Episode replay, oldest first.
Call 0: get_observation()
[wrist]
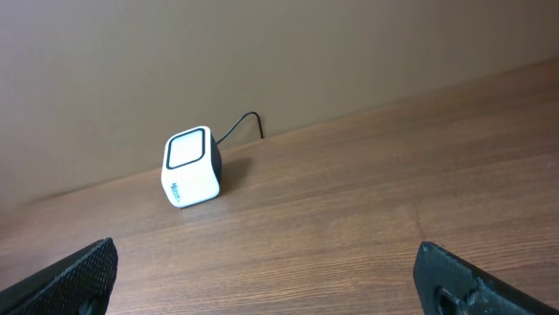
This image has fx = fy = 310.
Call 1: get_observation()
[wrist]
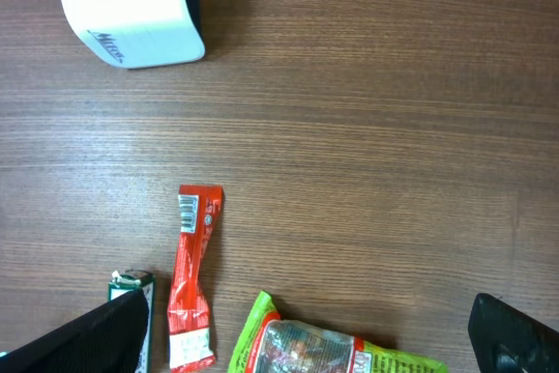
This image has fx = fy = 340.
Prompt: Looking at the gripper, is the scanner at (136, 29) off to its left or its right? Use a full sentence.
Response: Relative to my fingers, the scanner at (136, 29) is on my left.

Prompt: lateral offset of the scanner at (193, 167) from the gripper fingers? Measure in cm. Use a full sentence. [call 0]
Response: With respect to the gripper tips, the lateral displacement of the scanner at (193, 167) is 12 centimetres to the left.

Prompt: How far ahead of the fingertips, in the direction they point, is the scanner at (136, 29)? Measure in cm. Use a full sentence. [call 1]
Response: For the fingertips to be even with the scanner at (136, 29), the arm must advance 19 centimetres.

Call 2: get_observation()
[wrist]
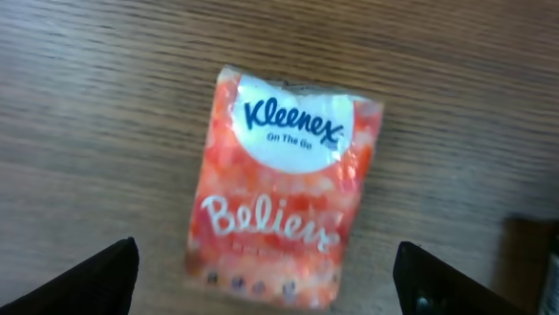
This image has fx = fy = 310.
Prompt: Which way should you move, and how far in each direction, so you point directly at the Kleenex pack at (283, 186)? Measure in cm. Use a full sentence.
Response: You point straight at the Kleenex pack at (283, 186) after moving 1 centimetre to the right and 2 centimetres up.

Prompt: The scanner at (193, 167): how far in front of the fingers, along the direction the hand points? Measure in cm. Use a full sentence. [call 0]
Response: The approach-axis offset between the TCP and the scanner at (193, 167) is 36 centimetres.

